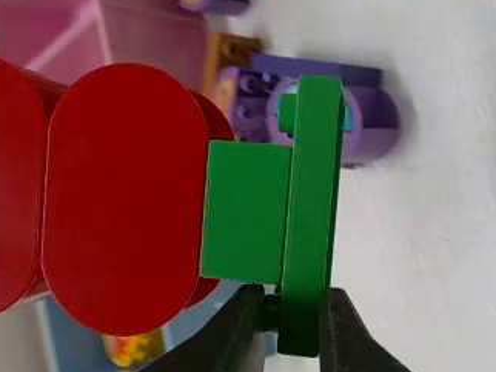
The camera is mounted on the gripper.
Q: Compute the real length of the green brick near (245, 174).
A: approx. 3.1cm
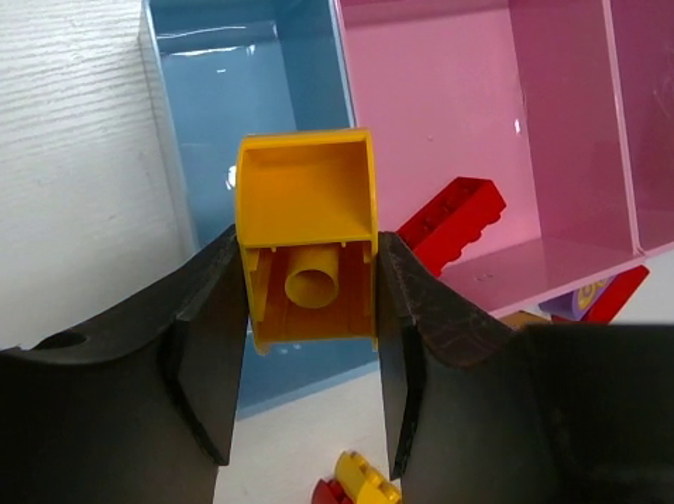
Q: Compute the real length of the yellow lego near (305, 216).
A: approx. 5.6cm
